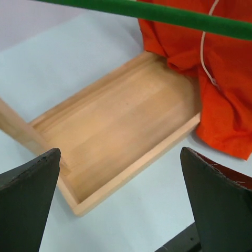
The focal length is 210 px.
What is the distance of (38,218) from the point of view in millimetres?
108

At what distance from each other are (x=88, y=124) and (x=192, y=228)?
32.3 cm

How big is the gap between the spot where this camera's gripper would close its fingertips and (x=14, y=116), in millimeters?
177

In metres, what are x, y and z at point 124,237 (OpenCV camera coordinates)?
(-0.004, 0.221, 0.404)

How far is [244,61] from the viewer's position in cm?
41.0

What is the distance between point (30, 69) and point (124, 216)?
1.593ft

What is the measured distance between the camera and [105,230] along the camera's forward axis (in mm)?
410

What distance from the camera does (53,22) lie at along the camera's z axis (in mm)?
674

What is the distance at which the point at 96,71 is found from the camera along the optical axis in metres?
0.585

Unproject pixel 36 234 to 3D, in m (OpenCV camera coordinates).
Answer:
(-0.047, 0.058, 0.106)

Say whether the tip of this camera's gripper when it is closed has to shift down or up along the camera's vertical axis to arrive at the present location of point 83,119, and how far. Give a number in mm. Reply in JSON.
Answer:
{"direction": "up", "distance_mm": 35}

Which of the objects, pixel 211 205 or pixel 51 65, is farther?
pixel 51 65

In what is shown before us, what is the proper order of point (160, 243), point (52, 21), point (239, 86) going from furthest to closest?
point (52, 21) > point (239, 86) > point (160, 243)

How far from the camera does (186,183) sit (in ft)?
0.444

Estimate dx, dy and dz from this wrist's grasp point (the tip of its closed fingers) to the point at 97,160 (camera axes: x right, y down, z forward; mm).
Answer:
(-62, 60, 321)

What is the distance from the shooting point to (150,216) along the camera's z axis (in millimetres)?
419

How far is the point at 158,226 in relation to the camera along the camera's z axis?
41.0 centimetres

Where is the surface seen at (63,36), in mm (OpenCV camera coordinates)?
(-199, -285, 652)

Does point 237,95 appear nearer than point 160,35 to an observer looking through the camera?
Yes

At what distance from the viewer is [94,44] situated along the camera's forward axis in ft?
2.067

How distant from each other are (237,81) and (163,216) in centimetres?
32.2

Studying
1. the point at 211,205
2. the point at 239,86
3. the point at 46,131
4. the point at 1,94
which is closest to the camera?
the point at 211,205

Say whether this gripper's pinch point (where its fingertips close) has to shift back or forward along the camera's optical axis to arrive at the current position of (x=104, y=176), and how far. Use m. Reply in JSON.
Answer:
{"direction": "forward", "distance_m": 0.305}

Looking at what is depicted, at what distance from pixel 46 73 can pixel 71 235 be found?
435 mm

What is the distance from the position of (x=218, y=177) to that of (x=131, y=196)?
0.371m

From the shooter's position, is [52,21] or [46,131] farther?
[52,21]

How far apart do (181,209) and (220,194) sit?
1.212ft
